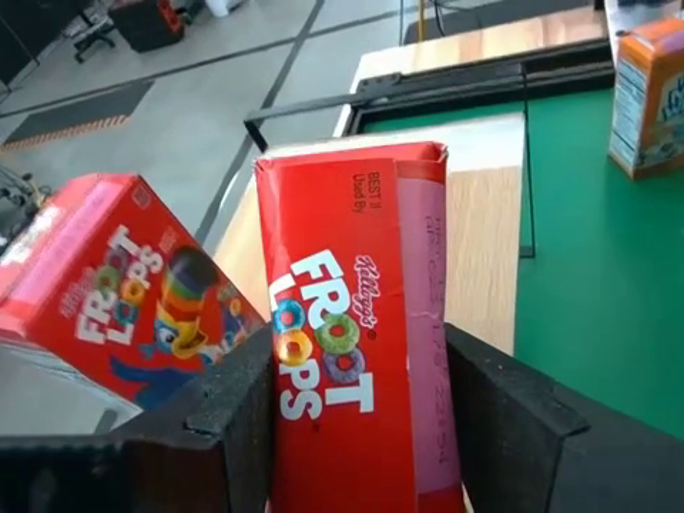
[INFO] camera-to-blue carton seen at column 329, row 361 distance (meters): Can't see any blue carton.
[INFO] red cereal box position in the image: column 348, row 285
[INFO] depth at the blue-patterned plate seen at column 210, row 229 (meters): Blue-patterned plate not found.
